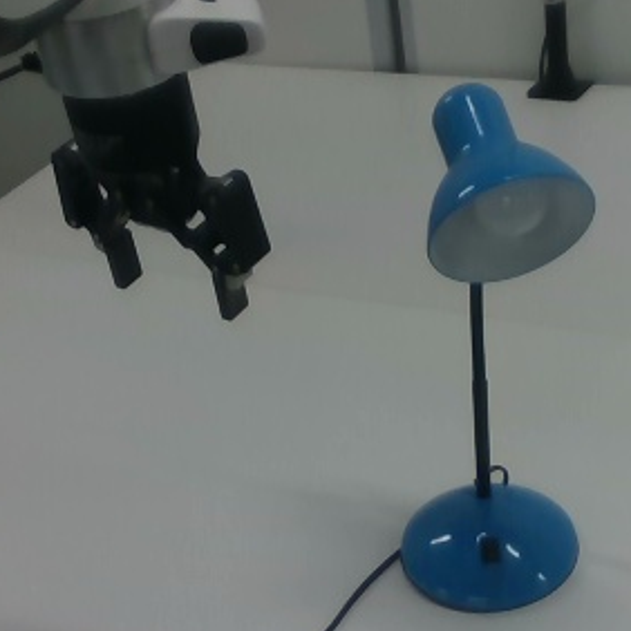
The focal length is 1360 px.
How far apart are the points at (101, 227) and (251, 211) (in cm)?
11.9
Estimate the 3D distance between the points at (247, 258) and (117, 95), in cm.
12.5
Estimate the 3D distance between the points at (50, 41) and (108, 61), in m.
0.03
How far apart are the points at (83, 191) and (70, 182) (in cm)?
1.4
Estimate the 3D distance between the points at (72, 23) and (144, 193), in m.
0.13
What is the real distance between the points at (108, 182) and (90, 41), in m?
0.13
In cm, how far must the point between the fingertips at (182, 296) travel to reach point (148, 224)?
6.4
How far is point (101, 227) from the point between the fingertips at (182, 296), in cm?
7.0
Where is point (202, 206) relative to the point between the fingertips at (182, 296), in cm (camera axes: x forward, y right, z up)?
-4.9, 1.9, 5.4
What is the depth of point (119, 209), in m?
0.86
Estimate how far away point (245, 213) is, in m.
0.83
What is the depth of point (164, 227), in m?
0.85
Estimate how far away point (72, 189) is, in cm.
88.2
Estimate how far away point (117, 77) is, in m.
0.76
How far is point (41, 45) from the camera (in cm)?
76.6
